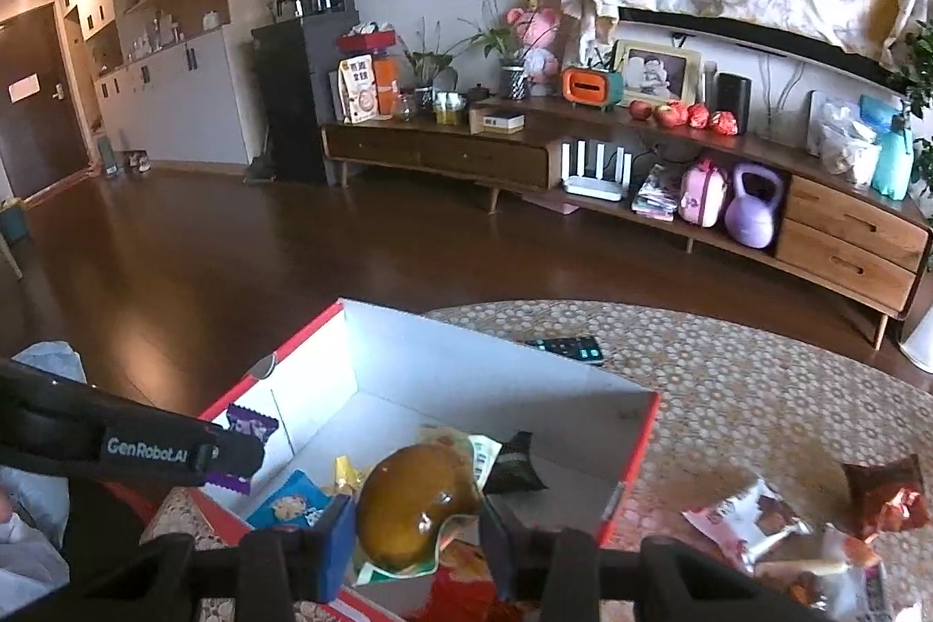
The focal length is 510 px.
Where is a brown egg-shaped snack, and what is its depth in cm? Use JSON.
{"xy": [424, 484], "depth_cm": 13.5}
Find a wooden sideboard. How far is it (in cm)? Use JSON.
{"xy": [841, 259], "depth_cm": 112.2}
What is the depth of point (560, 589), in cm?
7.3
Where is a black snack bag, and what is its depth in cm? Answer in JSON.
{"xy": [511, 475], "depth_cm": 37.8}
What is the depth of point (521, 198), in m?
2.08
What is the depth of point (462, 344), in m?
0.40
